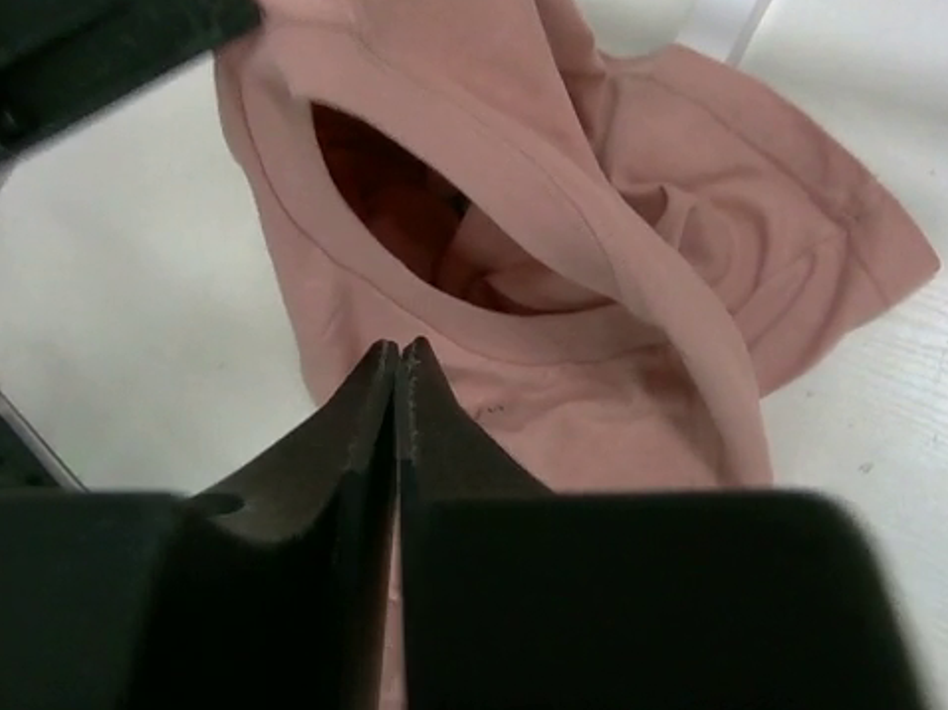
Operator: sideways offset the open collar @ <445, 219> vs gripper
I need it in centimeters. Just the number. Positive means right.
Robot: +1.5
Operator: Estimate how much forward motion is left before the fingertips draw even with the open collar @ <445, 219>. I need it in centimeters. Just the number.
Robot: 18.3
